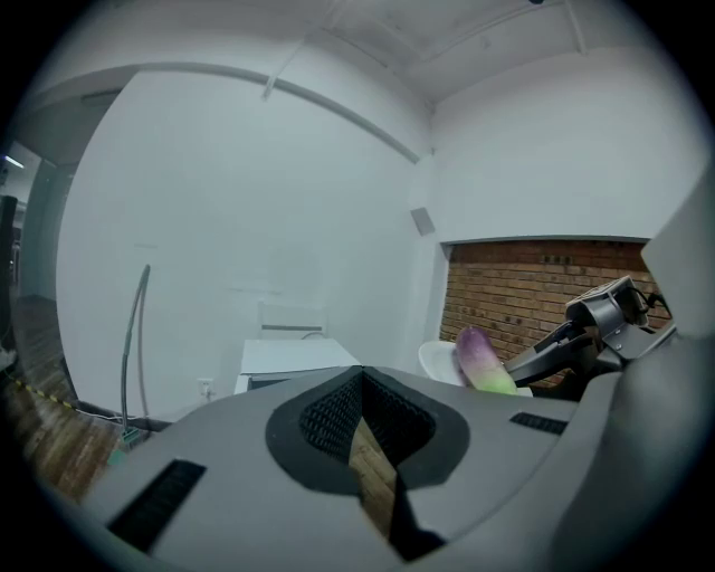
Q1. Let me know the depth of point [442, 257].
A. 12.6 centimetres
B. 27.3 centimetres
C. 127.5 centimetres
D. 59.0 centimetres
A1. C

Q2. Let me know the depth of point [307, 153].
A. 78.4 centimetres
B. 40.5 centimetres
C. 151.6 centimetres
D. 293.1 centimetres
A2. A

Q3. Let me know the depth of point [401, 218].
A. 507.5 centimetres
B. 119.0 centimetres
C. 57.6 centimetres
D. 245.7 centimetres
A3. B

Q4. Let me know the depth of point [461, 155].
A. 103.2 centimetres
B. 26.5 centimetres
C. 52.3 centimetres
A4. A

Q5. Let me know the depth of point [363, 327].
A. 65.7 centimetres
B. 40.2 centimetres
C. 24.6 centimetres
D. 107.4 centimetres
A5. D

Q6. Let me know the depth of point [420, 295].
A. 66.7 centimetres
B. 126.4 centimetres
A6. B

